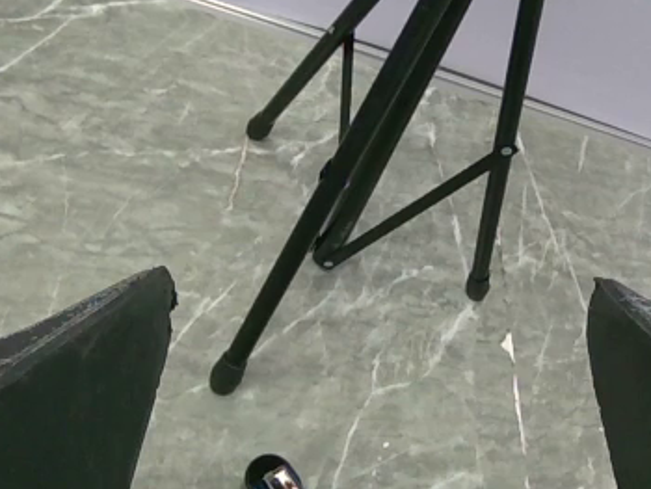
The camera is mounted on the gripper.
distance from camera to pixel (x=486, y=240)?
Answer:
51.1 cm
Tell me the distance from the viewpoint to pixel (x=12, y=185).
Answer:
50.1 cm
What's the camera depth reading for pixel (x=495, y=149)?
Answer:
43.9 cm
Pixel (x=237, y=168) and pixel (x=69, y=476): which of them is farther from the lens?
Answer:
pixel (x=237, y=168)
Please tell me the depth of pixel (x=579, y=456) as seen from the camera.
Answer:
50.5 cm
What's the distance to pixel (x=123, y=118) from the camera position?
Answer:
56.5 cm
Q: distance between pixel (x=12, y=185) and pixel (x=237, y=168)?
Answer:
15.6 cm
